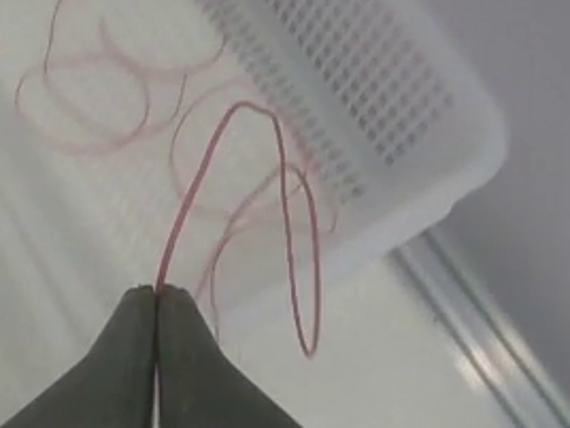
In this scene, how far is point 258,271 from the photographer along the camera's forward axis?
540 mm

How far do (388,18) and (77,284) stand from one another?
25.3cm

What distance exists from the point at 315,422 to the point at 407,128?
0.633 ft

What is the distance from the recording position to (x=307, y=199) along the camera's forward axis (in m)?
0.57

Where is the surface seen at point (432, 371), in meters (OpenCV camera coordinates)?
(0.091, 0.100, 0.543)

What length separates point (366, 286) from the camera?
555 mm

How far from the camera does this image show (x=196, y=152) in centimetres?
56.3

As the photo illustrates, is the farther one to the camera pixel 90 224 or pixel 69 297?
pixel 90 224

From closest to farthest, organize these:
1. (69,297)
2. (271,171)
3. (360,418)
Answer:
(69,297)
(360,418)
(271,171)

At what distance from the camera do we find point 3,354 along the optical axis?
489 millimetres

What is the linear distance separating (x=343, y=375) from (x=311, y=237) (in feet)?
0.30

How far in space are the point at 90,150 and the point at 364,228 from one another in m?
0.20

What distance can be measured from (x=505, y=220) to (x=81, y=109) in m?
0.29

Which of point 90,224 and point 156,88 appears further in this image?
point 156,88

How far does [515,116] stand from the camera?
0.50 m

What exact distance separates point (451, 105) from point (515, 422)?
0.686 ft

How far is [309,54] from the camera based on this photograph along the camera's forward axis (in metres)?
0.59

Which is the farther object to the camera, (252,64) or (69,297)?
(252,64)

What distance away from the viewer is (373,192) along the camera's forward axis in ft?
1.88

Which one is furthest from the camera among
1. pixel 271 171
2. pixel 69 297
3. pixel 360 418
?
pixel 271 171

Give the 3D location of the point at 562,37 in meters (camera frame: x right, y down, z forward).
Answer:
(0.136, -0.088, 0.439)

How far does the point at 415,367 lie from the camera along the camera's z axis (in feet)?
1.78

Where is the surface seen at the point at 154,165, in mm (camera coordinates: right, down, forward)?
(-89, -33, 553)
